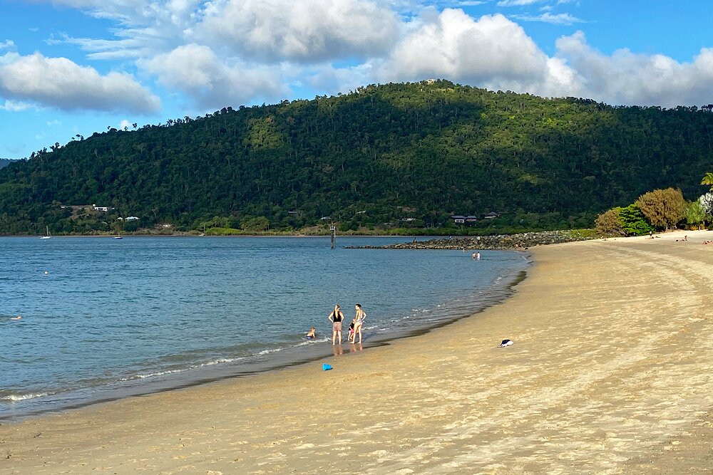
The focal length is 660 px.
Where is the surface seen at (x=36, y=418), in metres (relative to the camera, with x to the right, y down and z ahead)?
(-6.63, 3.75, 13.64)

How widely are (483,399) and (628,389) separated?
2.50 metres

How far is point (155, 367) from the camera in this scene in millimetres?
20234

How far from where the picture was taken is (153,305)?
39969 millimetres

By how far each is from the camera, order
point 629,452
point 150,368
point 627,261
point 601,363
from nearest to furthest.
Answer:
1. point 629,452
2. point 601,363
3. point 150,368
4. point 627,261

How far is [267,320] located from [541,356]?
17.3 metres

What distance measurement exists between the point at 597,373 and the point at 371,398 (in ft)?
14.9

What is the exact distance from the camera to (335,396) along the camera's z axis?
13.6 m

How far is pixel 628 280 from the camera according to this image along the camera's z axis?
35531mm

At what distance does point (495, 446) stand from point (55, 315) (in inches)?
1319

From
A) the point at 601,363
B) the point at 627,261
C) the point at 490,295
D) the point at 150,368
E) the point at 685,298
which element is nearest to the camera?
the point at 601,363

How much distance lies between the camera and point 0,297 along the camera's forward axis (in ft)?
163

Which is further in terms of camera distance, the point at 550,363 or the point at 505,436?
the point at 550,363

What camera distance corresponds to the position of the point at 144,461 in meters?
9.66

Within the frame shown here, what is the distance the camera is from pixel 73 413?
14023 mm

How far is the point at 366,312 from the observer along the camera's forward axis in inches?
1335

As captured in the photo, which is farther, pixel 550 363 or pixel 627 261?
pixel 627 261

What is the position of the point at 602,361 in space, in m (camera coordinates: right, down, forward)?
(5.37, 2.71, 14.42)

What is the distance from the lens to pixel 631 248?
69562 millimetres

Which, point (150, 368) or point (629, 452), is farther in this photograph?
point (150, 368)

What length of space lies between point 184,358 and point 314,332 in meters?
5.55

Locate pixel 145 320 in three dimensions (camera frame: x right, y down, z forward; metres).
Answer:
(-10.62, 4.15, 33.09)

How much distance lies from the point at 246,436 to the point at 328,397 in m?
3.17
